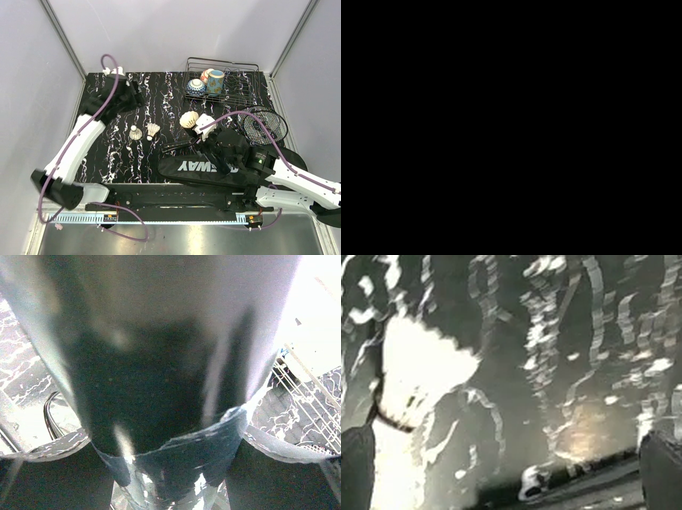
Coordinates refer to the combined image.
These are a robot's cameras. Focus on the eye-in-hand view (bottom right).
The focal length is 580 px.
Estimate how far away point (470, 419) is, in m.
0.43
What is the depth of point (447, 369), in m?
0.38
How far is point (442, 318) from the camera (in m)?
0.42
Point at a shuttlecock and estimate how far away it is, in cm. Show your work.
Position in the image: (426, 366)
Edge pixels: (392, 420), (439, 333)
Size in the image = sqrt((439 - 392)**2 + (420 - 333)**2) = 99 px
Physical size ~ 6.8 cm
Depth = focal length * physical size / size in the image = 580 * 6.8 / 99 = 39.8 cm
